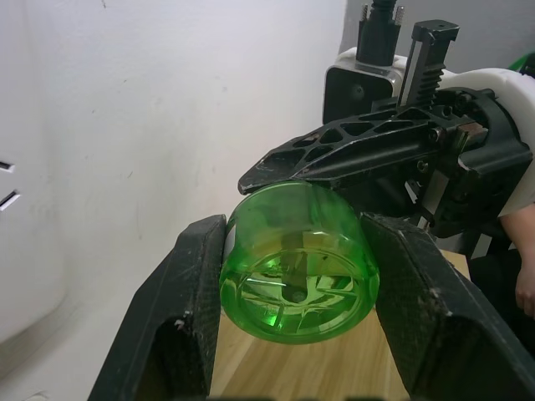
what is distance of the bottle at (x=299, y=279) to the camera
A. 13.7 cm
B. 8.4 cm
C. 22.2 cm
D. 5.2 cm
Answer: B
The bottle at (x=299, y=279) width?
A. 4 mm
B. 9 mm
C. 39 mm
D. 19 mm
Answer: C
